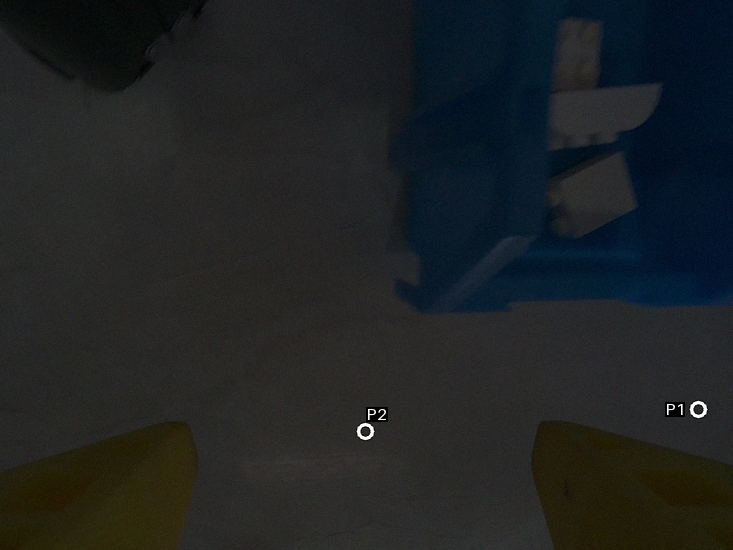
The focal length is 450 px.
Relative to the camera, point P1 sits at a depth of 0.30 meters.
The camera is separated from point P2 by 0.24 meters.
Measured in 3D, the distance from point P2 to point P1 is 0.23 meters.
